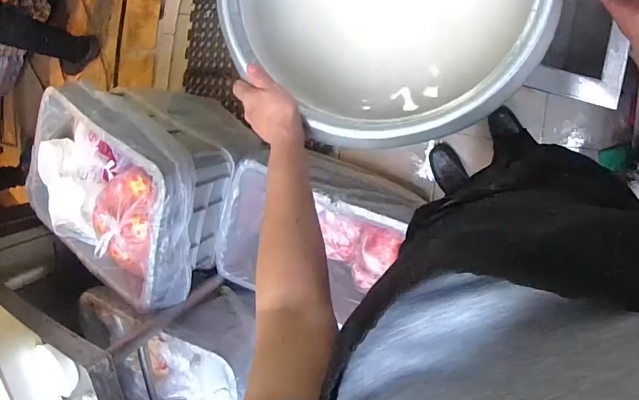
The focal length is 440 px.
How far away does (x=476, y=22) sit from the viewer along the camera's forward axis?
17.96 inches

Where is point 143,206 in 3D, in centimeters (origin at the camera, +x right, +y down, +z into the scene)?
(-38.7, 2.9, 89.5)

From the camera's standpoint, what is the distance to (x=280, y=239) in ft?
1.362

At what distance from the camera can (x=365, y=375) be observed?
23.7 cm

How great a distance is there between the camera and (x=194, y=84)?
1439 millimetres

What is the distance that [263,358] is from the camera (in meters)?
0.342

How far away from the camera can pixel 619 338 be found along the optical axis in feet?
0.532

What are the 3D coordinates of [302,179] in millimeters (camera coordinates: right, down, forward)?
(-19, -21, 469)

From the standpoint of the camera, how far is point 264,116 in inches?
19.56

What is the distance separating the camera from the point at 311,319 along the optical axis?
1.186 ft

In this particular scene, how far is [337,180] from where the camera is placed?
1.136 m
